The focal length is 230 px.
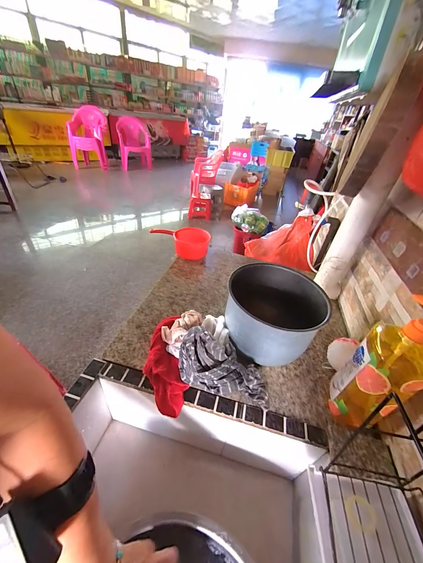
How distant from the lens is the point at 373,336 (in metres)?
0.411

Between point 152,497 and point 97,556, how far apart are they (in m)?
0.304

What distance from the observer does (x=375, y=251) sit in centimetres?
64.4

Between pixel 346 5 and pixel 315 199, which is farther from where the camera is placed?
pixel 315 199

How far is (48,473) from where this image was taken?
0.230m

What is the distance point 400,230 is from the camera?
0.557m

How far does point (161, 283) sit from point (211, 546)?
1.929ft

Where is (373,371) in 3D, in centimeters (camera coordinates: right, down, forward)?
(27.1, 15.0, 38.5)

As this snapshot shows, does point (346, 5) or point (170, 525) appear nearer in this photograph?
point (170, 525)

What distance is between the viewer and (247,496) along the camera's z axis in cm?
51.4

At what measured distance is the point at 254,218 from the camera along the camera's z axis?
145.1 cm

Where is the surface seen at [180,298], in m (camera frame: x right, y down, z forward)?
(-0.096, 0.051, 0.709)

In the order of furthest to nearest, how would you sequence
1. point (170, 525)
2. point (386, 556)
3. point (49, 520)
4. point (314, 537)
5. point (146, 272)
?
point (146, 272)
point (314, 537)
point (170, 525)
point (386, 556)
point (49, 520)

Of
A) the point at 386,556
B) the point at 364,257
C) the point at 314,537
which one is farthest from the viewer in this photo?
the point at 364,257

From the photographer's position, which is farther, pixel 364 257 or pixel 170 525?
pixel 364 257

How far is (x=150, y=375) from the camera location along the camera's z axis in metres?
0.487

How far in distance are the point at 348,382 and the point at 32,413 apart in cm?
48.8

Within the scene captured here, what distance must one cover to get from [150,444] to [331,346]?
50.2cm

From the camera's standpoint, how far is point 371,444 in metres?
0.425

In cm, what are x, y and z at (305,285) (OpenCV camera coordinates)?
(23.7, 1.1, 58.1)

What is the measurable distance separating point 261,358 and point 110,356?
1.122 feet

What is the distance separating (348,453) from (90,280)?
6.526 ft

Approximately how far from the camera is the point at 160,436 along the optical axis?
570 mm
